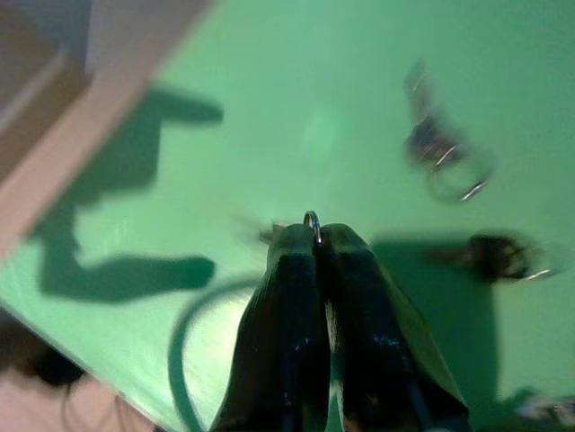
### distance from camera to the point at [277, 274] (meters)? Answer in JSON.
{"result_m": 0.073}

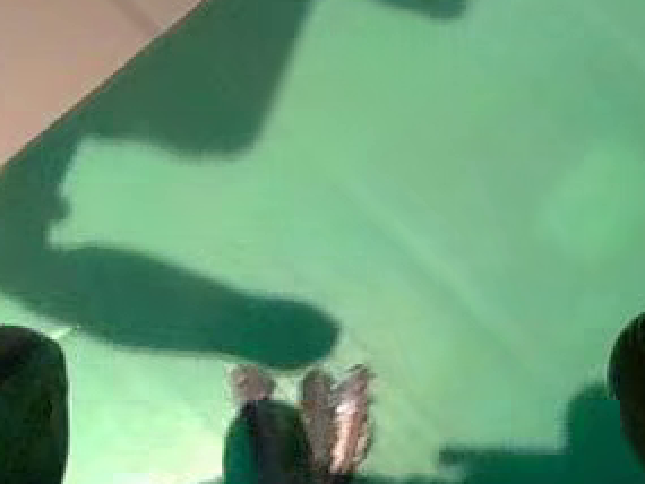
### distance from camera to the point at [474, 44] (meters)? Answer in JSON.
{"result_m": 0.198}

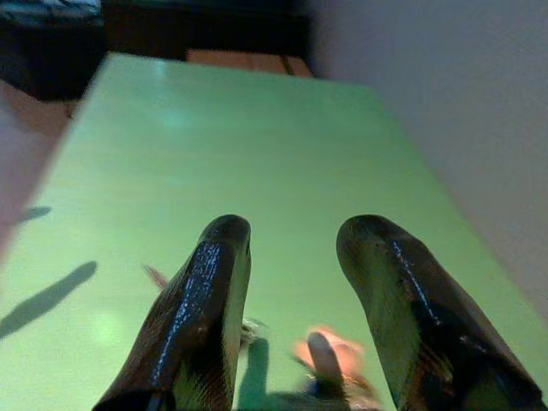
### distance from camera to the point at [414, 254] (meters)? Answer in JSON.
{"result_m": 0.072}

